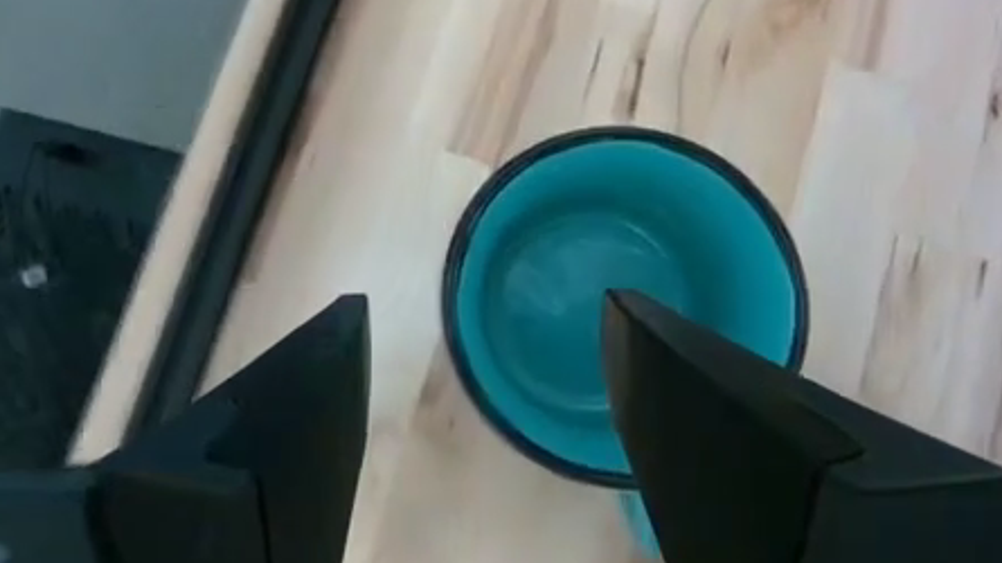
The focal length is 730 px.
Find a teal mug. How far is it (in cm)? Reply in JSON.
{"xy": [620, 208], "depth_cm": 29.8}
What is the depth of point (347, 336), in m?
0.088
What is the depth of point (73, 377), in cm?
60.9
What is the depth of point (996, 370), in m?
0.300
